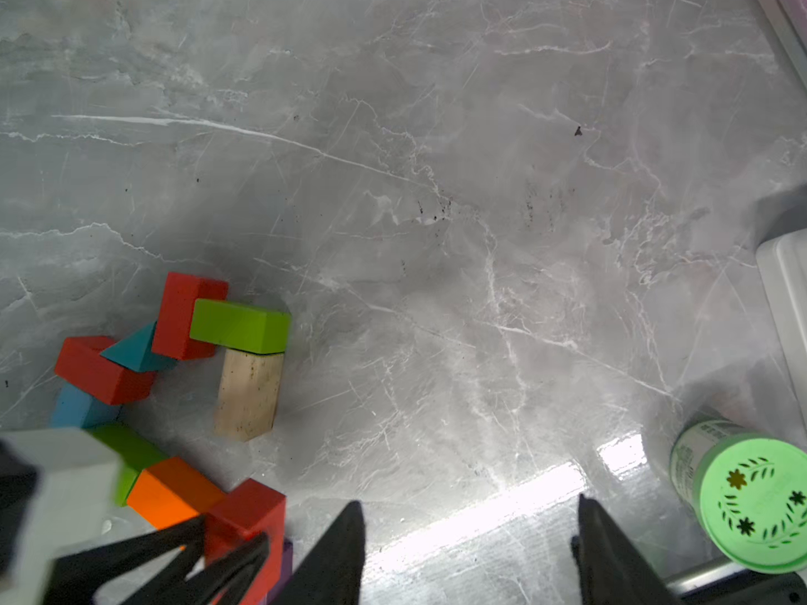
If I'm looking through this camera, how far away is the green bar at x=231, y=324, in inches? 11.0
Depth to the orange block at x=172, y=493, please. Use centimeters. 28.5
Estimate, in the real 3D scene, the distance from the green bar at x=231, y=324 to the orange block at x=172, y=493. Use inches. 5.1
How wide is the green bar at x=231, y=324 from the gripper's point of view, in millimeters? 32
